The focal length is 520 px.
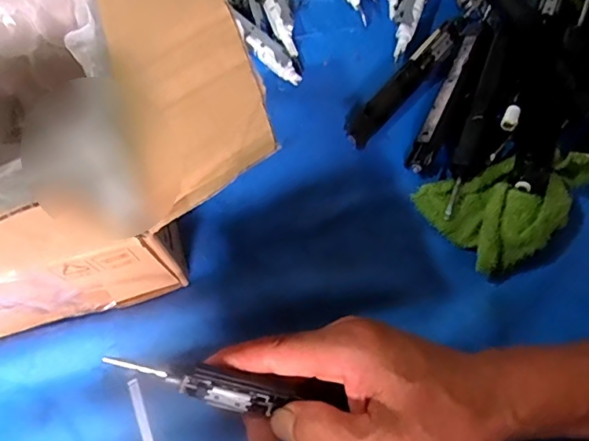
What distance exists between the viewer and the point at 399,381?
25.4 cm

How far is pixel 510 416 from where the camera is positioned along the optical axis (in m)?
0.26

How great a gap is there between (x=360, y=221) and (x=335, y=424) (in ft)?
0.50

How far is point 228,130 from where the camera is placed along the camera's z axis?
0.27 meters

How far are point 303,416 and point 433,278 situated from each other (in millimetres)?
136

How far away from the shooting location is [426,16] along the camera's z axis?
43.0 cm

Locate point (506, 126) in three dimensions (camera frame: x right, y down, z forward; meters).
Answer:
(0.144, -0.064, 0.357)

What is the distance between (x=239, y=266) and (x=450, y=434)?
171 millimetres

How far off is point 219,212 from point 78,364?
13.5 centimetres

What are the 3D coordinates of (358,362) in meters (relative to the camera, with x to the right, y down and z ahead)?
(0.032, 0.070, 0.260)

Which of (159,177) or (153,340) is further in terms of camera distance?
(153,340)

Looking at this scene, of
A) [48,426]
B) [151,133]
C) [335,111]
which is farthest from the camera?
[335,111]

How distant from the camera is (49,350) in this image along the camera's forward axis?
1.103 ft

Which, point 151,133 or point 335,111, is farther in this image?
point 335,111

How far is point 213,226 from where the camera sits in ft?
1.22

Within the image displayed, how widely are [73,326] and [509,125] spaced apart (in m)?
0.32

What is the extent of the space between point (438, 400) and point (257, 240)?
165 millimetres

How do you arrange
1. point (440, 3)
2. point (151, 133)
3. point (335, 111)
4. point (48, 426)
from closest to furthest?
point (151, 133) < point (48, 426) < point (335, 111) < point (440, 3)

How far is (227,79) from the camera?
0.27 m

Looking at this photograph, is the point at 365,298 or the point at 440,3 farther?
the point at 440,3

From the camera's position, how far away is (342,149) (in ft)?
1.28

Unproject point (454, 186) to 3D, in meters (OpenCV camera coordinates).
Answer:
(0.112, -0.024, 0.366)

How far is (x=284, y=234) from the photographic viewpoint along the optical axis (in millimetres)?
367
